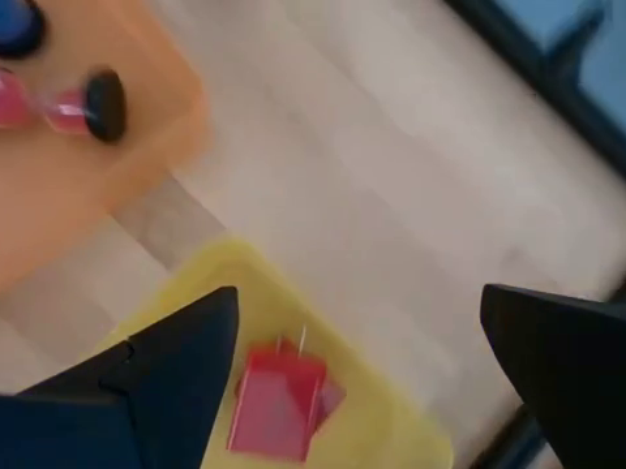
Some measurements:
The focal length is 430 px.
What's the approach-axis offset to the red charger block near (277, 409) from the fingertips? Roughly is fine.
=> 9 centimeters
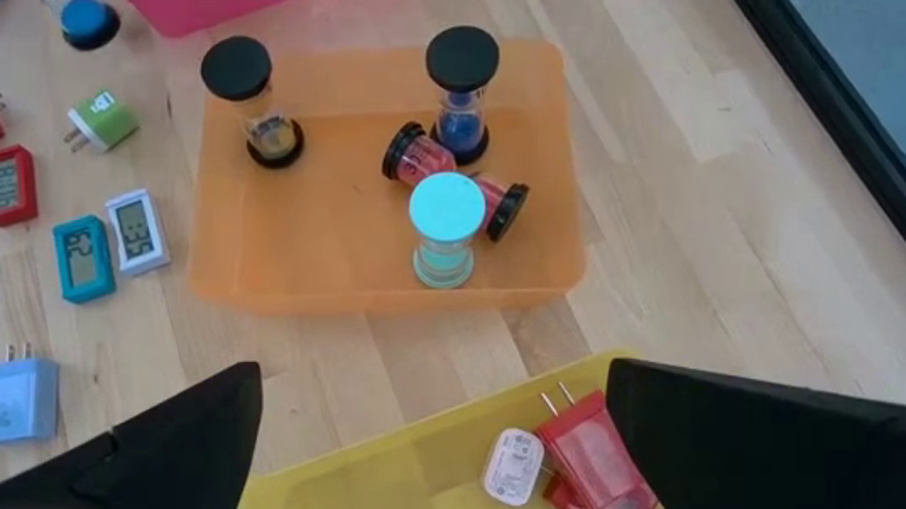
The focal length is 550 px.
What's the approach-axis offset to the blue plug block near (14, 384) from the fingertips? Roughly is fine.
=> 24 centimeters
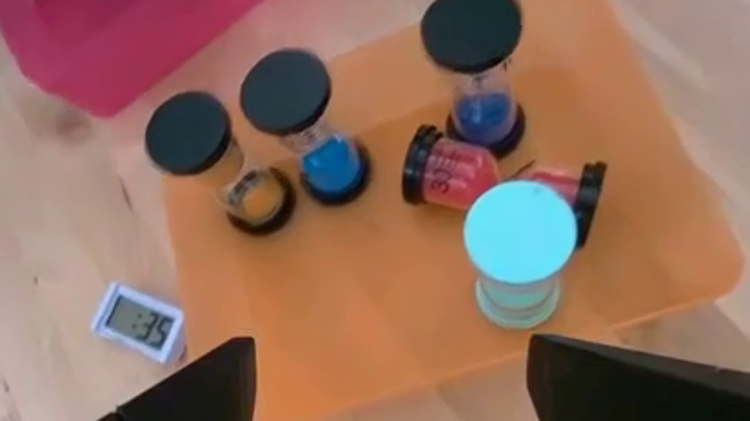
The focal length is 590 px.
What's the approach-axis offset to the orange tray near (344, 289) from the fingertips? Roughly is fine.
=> 23 centimeters
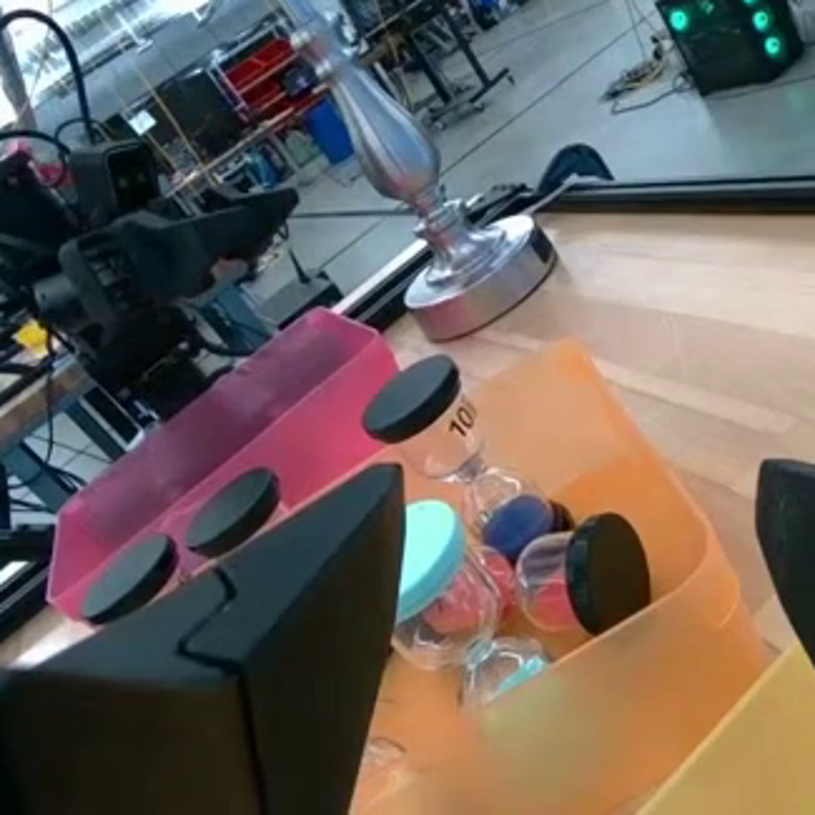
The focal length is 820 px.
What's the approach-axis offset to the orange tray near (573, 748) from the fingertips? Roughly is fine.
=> 8 centimeters
